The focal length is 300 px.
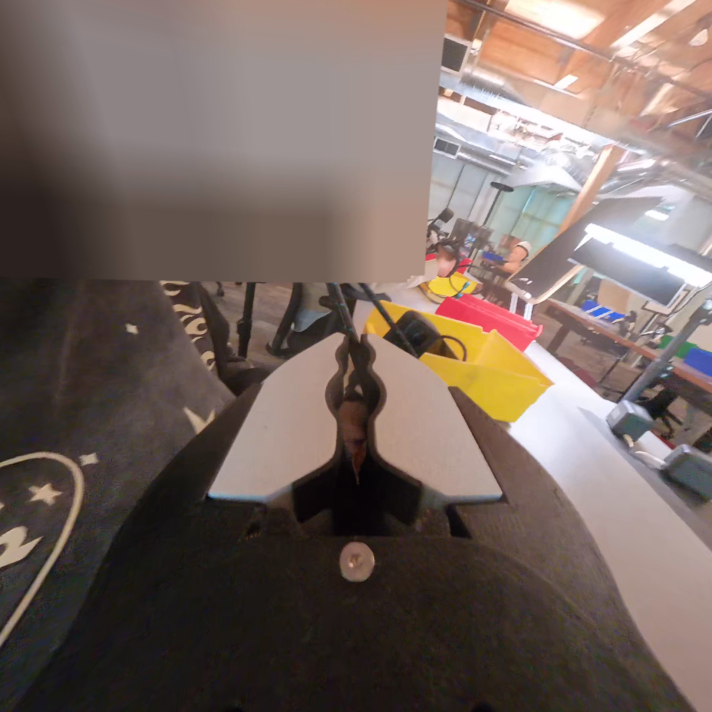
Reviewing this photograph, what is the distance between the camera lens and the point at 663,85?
3715 millimetres

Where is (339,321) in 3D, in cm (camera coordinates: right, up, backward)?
(-5.8, 12.0, -104.2)

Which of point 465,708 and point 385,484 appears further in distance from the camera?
point 385,484

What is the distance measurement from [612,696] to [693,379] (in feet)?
7.489

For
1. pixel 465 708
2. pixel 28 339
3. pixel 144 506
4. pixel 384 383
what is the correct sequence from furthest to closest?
pixel 28 339 → pixel 384 383 → pixel 144 506 → pixel 465 708

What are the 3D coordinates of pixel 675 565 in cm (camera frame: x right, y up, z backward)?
(39.6, -26.0, -37.0)

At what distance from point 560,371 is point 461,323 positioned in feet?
1.768

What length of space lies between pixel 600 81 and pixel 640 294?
5.316 m

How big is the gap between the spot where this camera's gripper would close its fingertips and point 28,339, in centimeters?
16.1

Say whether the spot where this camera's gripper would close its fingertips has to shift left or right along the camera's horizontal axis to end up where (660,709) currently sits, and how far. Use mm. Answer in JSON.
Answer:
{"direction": "right", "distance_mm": 40}

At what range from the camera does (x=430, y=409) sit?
8.6cm

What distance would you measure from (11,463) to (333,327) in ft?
3.073

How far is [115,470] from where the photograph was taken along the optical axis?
0.539ft

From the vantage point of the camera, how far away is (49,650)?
0.411 feet

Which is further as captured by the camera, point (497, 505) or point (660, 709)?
point (497, 505)

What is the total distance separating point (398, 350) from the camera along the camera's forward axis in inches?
4.44

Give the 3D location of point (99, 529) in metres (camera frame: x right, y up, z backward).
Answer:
(-0.129, -0.088, -0.150)

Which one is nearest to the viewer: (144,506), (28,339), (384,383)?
(144,506)

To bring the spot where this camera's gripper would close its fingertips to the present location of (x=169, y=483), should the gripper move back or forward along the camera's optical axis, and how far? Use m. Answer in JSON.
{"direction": "back", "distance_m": 0.079}

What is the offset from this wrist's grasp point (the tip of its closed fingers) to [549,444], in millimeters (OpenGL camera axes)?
(343, -165, -384)

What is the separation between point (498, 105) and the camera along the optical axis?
3.883m

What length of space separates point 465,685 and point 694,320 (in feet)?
3.416

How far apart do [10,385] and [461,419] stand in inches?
7.65

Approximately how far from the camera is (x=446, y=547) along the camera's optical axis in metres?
0.052

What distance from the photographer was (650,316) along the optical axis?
120.88 inches

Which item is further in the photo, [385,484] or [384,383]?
[384,383]

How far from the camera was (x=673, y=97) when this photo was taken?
11.846 ft
